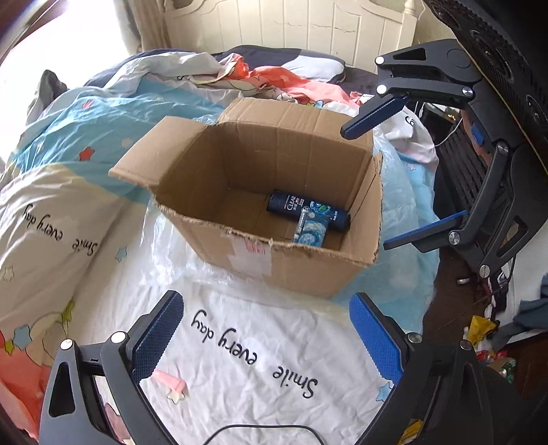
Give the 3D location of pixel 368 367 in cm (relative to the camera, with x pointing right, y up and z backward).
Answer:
(15.5, -20.1, -24.5)

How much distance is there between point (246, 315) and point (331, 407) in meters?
0.197

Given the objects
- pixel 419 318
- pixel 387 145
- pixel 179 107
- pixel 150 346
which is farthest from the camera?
pixel 179 107

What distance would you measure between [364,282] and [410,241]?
0.721 feet

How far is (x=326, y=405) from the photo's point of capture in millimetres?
222

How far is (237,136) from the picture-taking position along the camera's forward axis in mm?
297

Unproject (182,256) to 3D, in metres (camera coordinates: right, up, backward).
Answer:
(-0.136, -0.036, -0.323)

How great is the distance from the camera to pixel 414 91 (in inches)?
3.35

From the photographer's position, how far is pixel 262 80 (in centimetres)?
53.2

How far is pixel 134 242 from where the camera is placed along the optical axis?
0.364m

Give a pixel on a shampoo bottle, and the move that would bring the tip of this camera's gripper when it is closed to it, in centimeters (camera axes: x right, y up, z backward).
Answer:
(291,205), offset (4.3, 8.3, -21.5)

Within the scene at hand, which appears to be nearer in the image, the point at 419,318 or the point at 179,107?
the point at 419,318

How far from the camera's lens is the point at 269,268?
241 millimetres

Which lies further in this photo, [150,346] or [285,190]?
[285,190]

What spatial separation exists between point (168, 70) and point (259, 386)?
0.726 metres

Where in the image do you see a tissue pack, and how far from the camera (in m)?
(313,231), 0.310 m

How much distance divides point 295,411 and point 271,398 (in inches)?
1.70

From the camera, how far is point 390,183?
327 millimetres

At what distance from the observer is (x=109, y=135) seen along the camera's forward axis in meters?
0.306

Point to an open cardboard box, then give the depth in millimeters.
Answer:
(274,160), 317 millimeters
